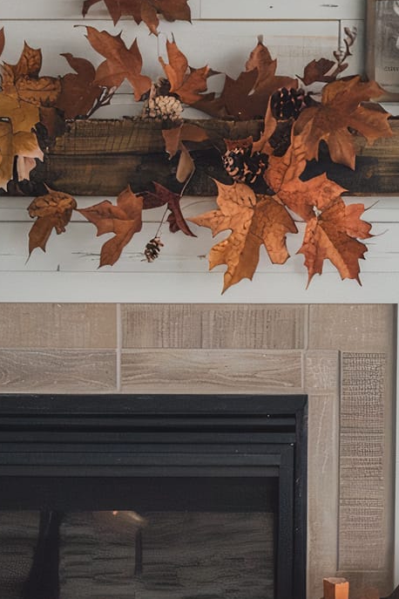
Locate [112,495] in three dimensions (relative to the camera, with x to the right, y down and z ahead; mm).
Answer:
(-179, 404, 1999)

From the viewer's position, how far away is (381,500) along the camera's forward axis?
2.01 m

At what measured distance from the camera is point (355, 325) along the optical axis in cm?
199

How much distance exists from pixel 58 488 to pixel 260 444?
1.39ft

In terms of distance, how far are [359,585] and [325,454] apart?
0.90ft

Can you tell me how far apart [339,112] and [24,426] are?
0.87 m

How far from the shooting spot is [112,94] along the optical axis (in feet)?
6.26

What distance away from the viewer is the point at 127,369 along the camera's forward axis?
196cm

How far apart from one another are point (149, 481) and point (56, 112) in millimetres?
768

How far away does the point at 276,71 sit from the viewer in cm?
196

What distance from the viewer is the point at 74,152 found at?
1.83m

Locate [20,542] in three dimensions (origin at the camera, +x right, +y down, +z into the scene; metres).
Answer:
(-0.37, 0.50, 2.00)

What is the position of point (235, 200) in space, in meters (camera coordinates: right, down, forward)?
(0.07, -0.18, 1.79)

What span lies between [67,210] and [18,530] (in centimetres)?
68

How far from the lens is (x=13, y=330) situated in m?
1.94

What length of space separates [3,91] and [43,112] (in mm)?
84

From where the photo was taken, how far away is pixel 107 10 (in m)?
1.89

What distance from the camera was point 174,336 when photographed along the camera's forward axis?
196cm
